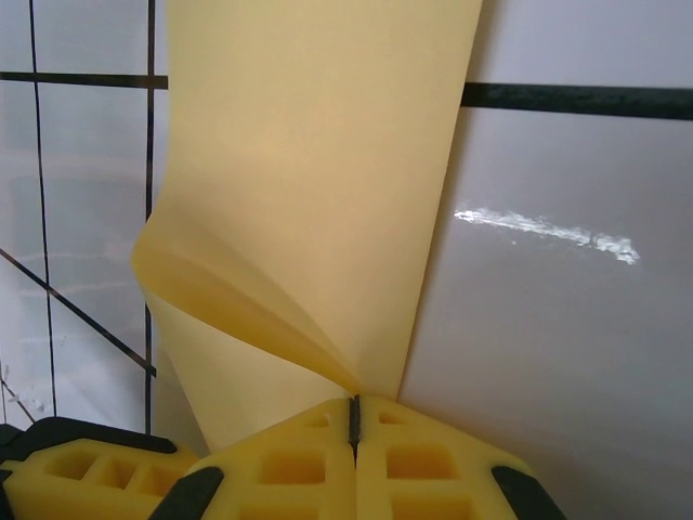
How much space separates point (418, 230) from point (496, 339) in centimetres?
2.5

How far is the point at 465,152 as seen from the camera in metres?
0.075

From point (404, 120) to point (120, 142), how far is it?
0.115 meters

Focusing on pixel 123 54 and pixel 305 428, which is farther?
pixel 123 54

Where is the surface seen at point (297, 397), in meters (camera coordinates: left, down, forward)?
(0.013, 0.034, 0.110)

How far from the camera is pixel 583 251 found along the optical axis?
0.217 ft

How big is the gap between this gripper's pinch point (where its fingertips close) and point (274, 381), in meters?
0.030

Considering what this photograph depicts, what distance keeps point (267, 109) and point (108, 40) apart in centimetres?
8.7

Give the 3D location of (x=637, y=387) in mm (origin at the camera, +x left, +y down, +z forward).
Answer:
(-44, 19, 64)

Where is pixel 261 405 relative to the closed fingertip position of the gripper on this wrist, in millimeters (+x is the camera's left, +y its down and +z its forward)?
(26, 5, 26)

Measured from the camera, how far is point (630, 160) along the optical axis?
6.1cm

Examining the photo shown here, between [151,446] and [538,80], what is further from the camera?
[151,446]

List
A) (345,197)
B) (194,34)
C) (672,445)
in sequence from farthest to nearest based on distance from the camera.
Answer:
1. (194,34)
2. (345,197)
3. (672,445)

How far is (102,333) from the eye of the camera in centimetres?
18.2

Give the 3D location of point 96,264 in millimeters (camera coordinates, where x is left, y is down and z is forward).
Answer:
(103, 0, 175)

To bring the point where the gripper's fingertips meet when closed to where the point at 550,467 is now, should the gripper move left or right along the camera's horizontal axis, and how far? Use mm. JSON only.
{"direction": "right", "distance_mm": 33}

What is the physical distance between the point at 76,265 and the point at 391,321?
164 millimetres

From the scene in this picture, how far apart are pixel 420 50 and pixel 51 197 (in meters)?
0.193

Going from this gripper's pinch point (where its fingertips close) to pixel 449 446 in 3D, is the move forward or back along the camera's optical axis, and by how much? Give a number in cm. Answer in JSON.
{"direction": "back", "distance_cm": 2.5}

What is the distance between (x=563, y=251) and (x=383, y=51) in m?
0.049

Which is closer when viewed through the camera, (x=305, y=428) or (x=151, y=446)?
(x=305, y=428)

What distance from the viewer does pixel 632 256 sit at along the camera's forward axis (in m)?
0.062

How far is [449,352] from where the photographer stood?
82mm

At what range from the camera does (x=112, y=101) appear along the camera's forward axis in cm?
15.0

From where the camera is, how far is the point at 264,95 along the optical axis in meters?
0.102

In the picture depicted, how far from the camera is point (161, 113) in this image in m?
0.132

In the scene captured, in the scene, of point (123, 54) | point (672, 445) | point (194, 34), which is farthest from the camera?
point (123, 54)
